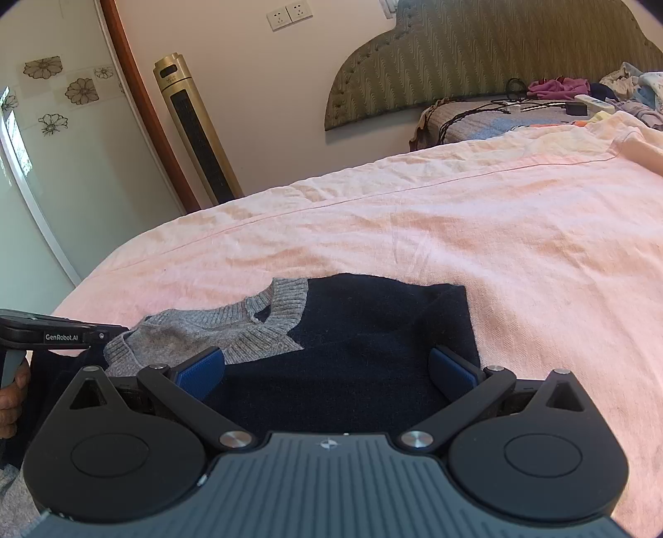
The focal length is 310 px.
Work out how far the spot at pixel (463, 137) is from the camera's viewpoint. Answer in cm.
61.0 centimeters
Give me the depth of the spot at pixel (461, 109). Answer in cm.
75.3 centimeters
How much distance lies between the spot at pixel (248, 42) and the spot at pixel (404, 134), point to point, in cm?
73.7 centimeters
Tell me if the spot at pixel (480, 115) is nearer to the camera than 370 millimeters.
no
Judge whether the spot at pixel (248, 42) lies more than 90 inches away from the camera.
no
